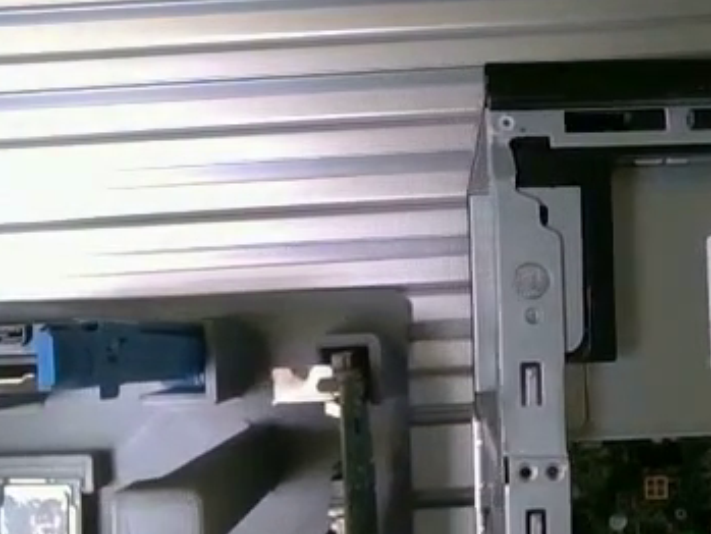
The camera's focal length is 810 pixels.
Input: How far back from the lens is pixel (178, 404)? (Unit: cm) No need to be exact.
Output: Roughly 38cm
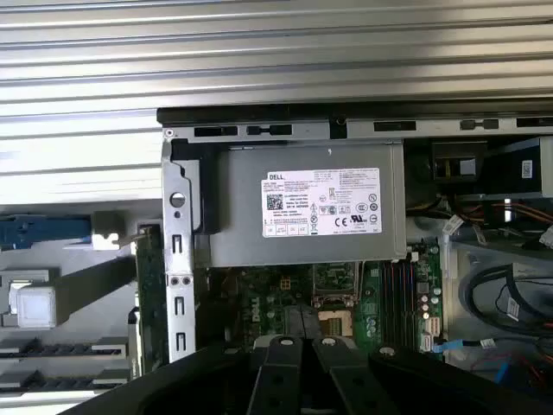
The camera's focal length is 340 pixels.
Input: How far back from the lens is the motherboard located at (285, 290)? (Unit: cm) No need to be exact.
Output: Roughly 36cm
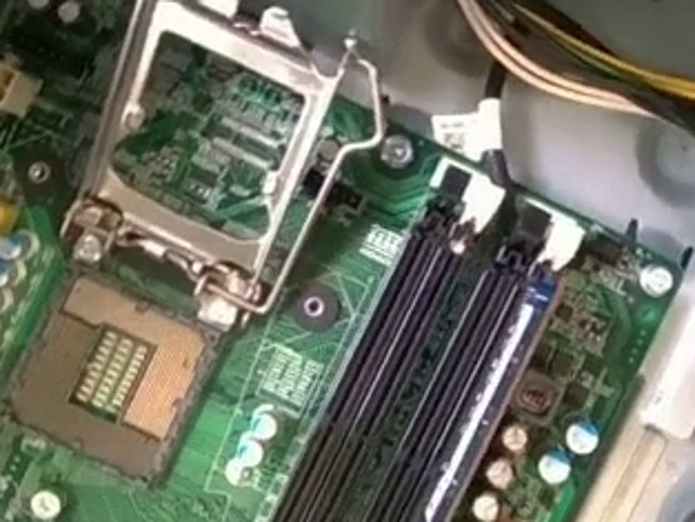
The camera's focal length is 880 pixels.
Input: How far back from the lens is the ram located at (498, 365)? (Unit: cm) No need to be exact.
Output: Roughly 20cm
